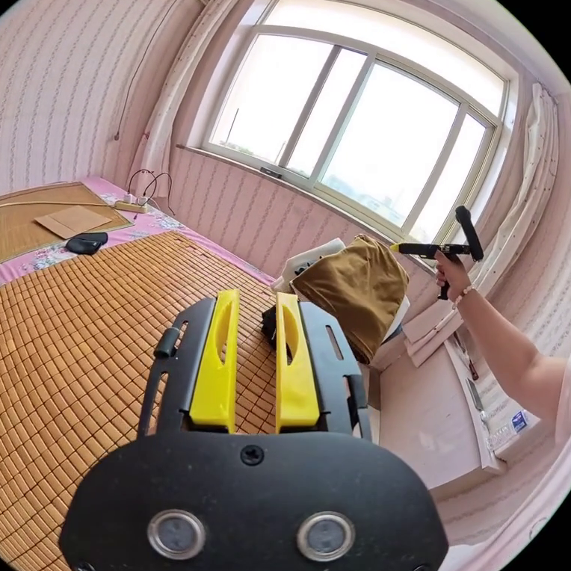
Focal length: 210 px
1. Give me the range from the camera to the point at (380, 374). A rough figure will do. Spell it out.
One hundred sixty-seven centimetres.
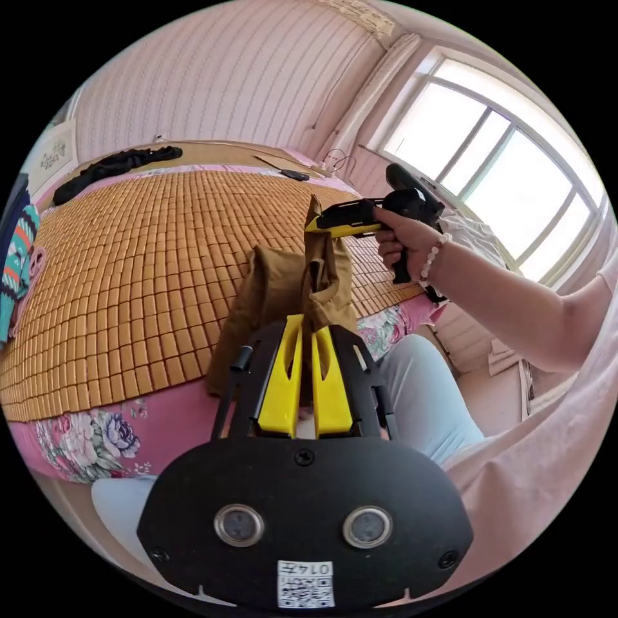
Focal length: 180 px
2. Give me the range from the camera to the point at (275, 241). A rough figure will do. Spell it out.
Forty-five centimetres.
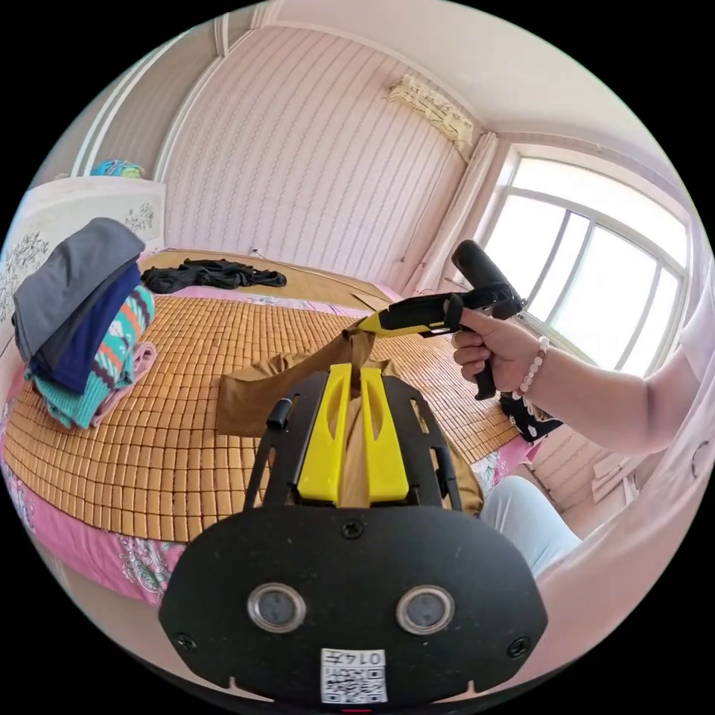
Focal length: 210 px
3. Give me the range from the camera to the point at (476, 446). A rough figure will do. Spell it out.
Fifty-eight centimetres.
